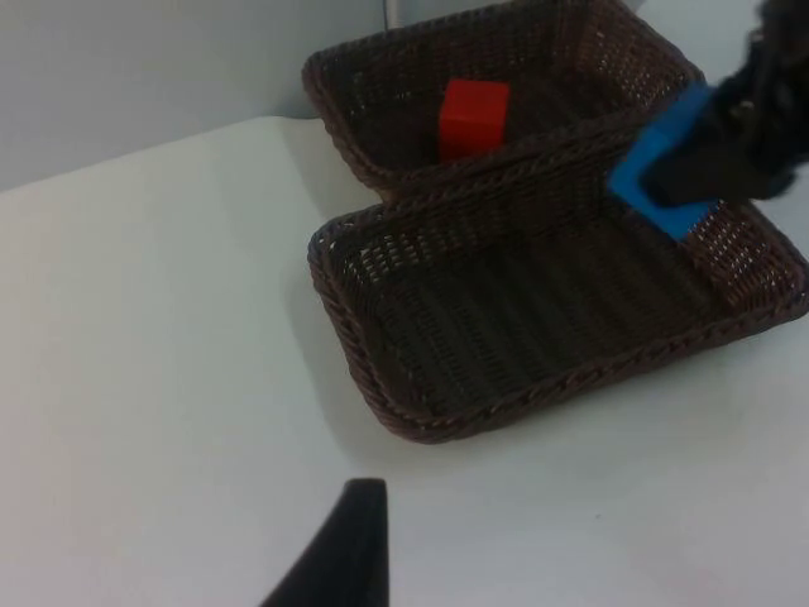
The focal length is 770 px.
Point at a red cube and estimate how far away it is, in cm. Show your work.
Position in the image: (475, 104)
Endpoints: (440, 119), (504, 124)
Size in pixels = sqrt((504 - 440)**2 + (124 - 119)**2) = 64 px
Physical size ~ 4.9 cm
Depth = focal length * physical size / size in pixels = 770 * 4.9 / 64 = 59.0 cm
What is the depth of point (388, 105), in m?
0.691
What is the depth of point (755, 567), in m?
0.436
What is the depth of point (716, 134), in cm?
33.8
